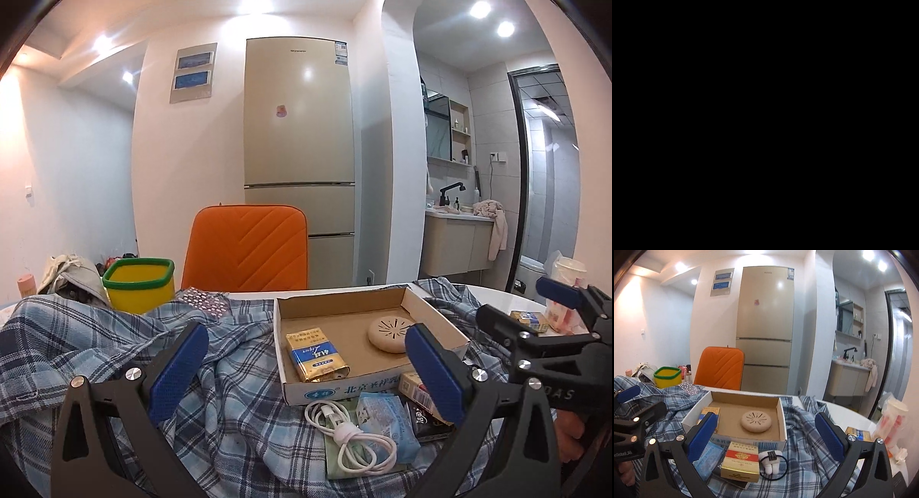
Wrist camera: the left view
From the lens, the dark packet near (427, 421) is about 15.8cm away.
From where the picture was taken, point (278, 130) is about 95.6cm away.
Taking depth into account, the dark packet near (427, 421) and point (416, 375) are 5.8cm apart.
